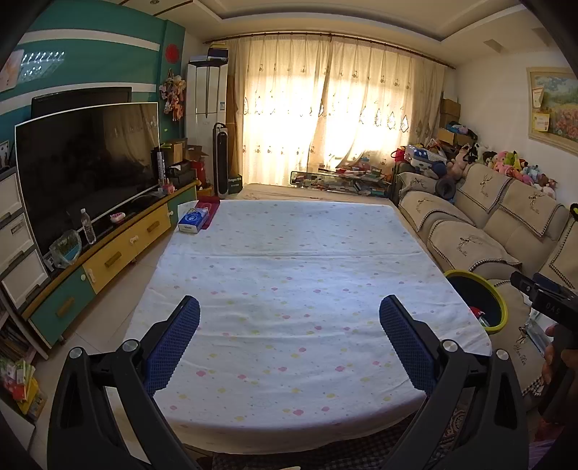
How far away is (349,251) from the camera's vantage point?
460 millimetres

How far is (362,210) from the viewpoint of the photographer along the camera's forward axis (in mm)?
627

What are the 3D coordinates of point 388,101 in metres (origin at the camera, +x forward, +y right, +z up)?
(2.320, 1.344, 1.806)

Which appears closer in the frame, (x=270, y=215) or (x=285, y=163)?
(x=270, y=215)

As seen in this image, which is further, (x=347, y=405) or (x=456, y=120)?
(x=456, y=120)

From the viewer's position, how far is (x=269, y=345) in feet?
0.847

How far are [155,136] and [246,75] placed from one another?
155.6cm

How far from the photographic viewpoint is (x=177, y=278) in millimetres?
352

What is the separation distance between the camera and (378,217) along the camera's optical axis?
1.976 ft

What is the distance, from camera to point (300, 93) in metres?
2.468

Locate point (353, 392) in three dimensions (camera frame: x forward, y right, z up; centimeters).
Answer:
(20.0, 7.5, -17.6)

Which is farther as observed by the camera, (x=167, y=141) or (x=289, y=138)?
(x=289, y=138)

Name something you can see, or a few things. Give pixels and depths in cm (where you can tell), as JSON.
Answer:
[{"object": "low cabinet", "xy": [119, 253], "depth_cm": 124.3}, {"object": "white dotted cloth", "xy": [289, 289], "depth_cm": 35.2}, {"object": "TV", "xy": [87, 166]}, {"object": "blue tissue pack", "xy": [193, 221], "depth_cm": 49.3}, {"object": "red case", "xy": [212, 209], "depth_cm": 57.4}]

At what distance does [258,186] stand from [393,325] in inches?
113.14

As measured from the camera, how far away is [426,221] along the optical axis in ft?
5.038

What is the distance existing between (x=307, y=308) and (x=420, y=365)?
0.865ft

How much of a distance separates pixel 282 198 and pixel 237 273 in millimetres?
2069

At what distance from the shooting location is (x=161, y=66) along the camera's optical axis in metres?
1.615
